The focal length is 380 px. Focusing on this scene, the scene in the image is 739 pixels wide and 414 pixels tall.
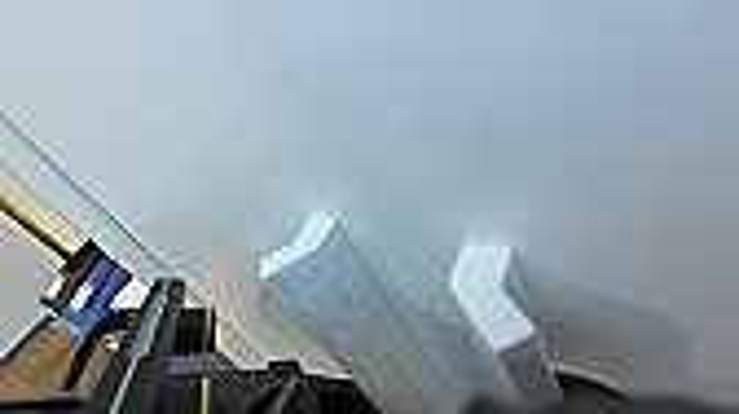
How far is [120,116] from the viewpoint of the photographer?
0.571 ft

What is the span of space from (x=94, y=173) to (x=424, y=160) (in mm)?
250

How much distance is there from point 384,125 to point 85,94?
0.525 feet

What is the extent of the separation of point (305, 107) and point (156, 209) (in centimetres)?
17.8

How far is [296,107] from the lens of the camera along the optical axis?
11.0 centimetres

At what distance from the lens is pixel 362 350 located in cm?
15.9

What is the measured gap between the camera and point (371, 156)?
108mm

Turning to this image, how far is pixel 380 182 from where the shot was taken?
113 millimetres

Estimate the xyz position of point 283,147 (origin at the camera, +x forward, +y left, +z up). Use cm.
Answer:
(12.6, 2.5, 2.1)

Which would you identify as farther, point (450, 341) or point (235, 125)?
point (450, 341)

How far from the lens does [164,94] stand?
0.142 meters

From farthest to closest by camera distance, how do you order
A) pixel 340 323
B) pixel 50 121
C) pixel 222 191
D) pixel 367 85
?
1. pixel 50 121
2. pixel 222 191
3. pixel 340 323
4. pixel 367 85

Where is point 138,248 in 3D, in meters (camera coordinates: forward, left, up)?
(0.323, 0.186, -0.033)

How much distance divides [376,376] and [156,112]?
14.4cm

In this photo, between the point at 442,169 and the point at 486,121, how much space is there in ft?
0.062

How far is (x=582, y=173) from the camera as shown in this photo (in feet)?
0.259

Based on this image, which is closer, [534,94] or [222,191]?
[534,94]

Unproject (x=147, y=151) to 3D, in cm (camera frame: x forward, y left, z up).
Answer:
(18.5, 10.2, 2.8)

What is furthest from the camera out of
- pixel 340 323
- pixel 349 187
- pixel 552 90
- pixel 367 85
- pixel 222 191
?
pixel 222 191

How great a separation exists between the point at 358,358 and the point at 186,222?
0.136 m

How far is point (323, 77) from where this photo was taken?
9.7 cm

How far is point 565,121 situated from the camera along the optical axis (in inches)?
2.90
